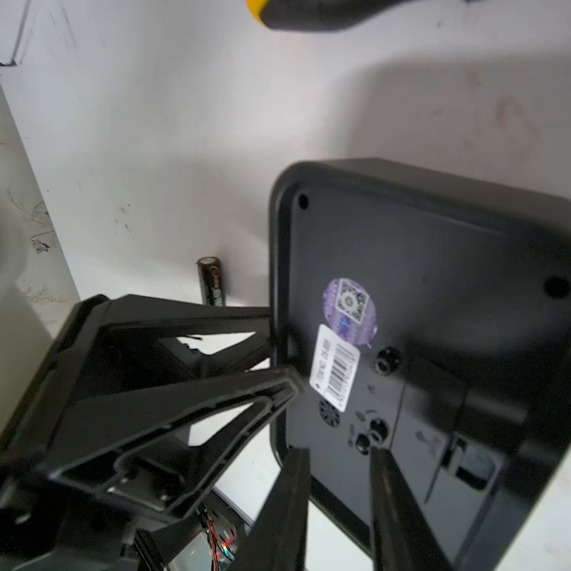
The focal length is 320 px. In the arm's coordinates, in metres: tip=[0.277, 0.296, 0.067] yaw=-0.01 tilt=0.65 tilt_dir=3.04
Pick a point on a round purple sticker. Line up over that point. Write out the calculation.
Round purple sticker: pixel (350, 308)
Going straight down, the gripper lands at: (378, 413)
Offset right in the picture ≈ -0.014 m
Offset up in the picture ≈ 0.034 m
Picture right, in the arm's axes = (cos(yaw), sin(yaw)) = (cos(-0.01), sin(-0.01)) = (1.000, -0.010)
Picture up, in the arm's axes = (-sin(yaw), cos(yaw)) = (0.010, 1.000)
Move = offset right × picture right + offset up × picture up = -0.014 × (1.000, -0.010) + 0.034 × (0.010, 1.000) = (-0.014, 0.034) m
Goal = tip + move = (0.277, 0.296) + (-0.014, 0.034) = (0.263, 0.330) m
Length of the move = √((-0.014)² + 0.034²) = 0.037 m
Lined up before the move (within 0.02 m)? 0.037 ≥ 0.02, so no
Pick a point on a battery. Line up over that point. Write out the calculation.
Battery: pixel (210, 280)
Going straight down, the gripper lands at: (378, 413)
Offset right in the picture ≈ -0.144 m
Offset up in the picture ≈ 0.001 m
Picture right, in the arm's axes = (cos(yaw), sin(yaw)) = (cos(-0.01), sin(-0.01)) = (1.000, -0.010)
Picture up, in the arm's axes = (-sin(yaw), cos(yaw)) = (0.010, 1.000)
Move = offset right × picture right + offset up × picture up = -0.144 × (1.000, -0.010) + 0.001 × (0.010, 1.000) = (-0.144, 0.002) m
Goal = tip + move = (0.277, 0.296) + (-0.144, 0.002) = (0.133, 0.298) m
Length of the move = √((-0.144)² + 0.002²) = 0.144 m
Lined up before the move (within 0.02 m)? 0.144 ≥ 0.02, so no
